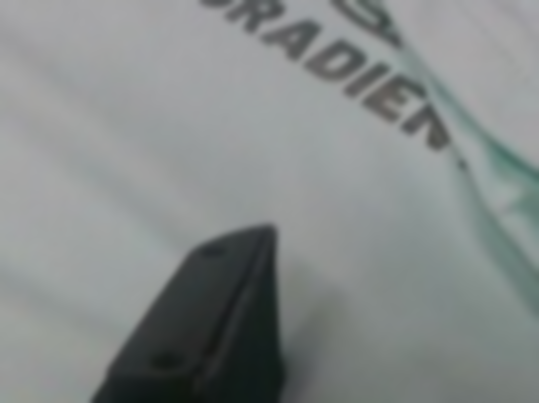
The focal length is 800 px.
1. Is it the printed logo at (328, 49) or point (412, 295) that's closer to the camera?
point (412, 295)
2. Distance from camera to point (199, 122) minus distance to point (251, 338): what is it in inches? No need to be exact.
approx. 2 inches
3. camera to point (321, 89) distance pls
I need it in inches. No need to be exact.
approx. 5 inches
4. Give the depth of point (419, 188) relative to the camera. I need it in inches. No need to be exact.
approx. 5 inches
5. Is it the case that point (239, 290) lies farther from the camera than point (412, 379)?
no
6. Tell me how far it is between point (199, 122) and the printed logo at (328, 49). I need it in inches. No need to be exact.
approx. 1 inch
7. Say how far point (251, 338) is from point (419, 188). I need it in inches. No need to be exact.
approx. 2 inches
